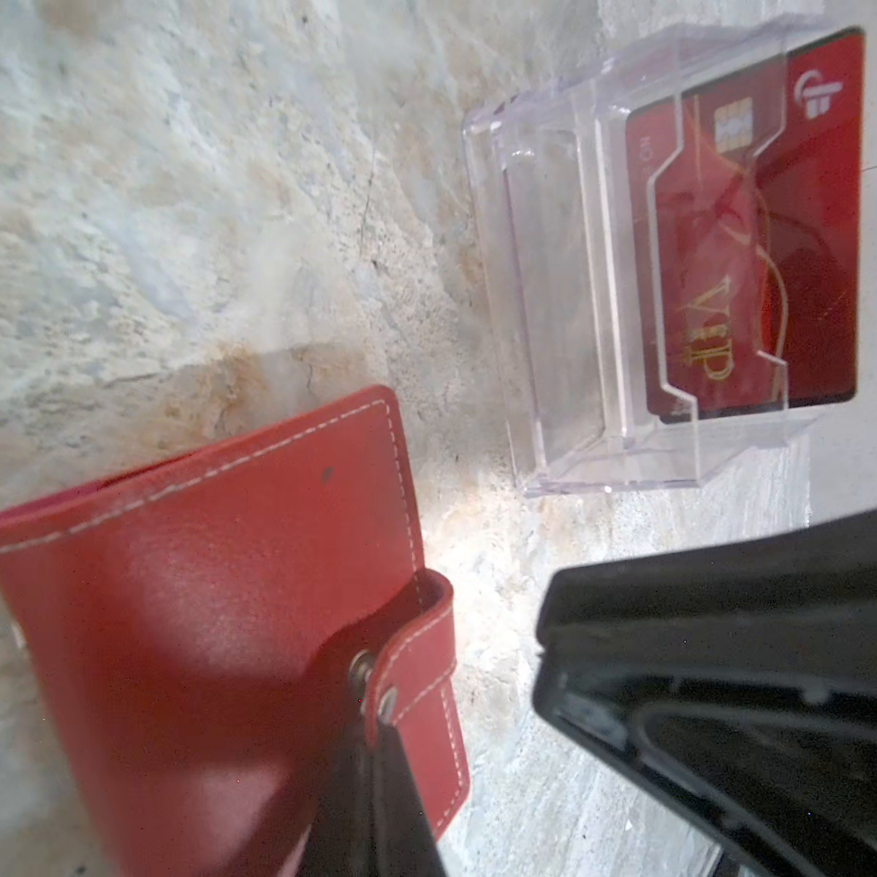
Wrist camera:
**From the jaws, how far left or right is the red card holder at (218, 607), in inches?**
Left: 1.0 in.

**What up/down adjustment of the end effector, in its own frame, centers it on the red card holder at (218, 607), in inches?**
Up: 1.1 in.

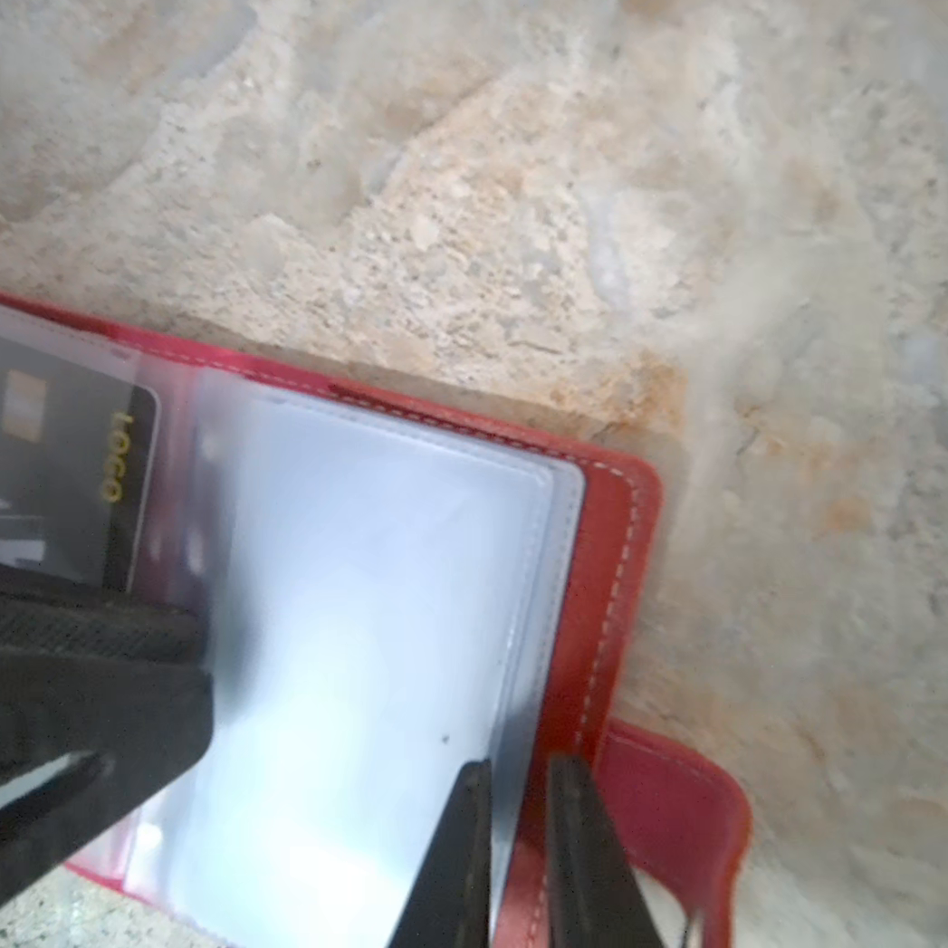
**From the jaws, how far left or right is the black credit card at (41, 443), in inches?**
Left: 3.6 in.

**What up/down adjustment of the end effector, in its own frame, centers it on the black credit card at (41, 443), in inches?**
Up: 1.4 in.

